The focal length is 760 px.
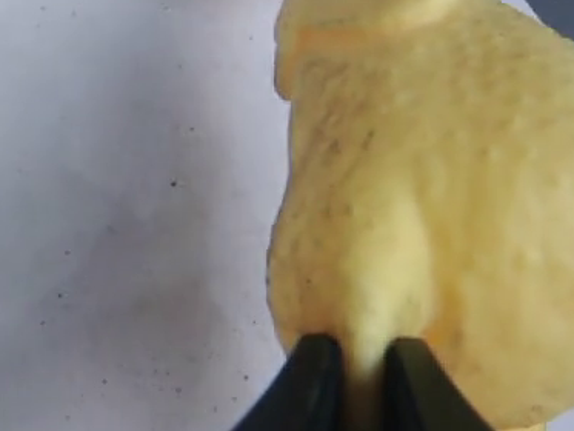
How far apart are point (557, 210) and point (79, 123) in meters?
0.185

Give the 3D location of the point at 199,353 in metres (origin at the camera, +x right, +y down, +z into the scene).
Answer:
(-0.028, 0.045, 0.249)

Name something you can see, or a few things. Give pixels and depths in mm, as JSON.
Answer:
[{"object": "chicken", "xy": [476, 190], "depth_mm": 125}, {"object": "plate", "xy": [30, 217], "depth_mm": 242}]

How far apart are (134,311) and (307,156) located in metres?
0.126

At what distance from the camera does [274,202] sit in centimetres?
28.9

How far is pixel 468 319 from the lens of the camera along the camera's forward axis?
12.3 centimetres

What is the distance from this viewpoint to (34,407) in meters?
0.214

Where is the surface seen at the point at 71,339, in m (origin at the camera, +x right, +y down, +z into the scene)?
(-0.062, 0.036, 0.229)

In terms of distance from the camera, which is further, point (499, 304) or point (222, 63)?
point (222, 63)

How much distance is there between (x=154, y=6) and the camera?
11.90 inches

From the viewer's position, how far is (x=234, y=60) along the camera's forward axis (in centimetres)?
30.9

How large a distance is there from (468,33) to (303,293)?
6.0cm

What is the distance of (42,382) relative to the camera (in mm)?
218

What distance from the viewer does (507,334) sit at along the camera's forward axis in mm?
124

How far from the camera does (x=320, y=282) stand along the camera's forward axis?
11.8cm

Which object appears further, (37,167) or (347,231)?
(37,167)

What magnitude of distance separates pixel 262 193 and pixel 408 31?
0.500 feet

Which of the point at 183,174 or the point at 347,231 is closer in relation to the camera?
the point at 347,231
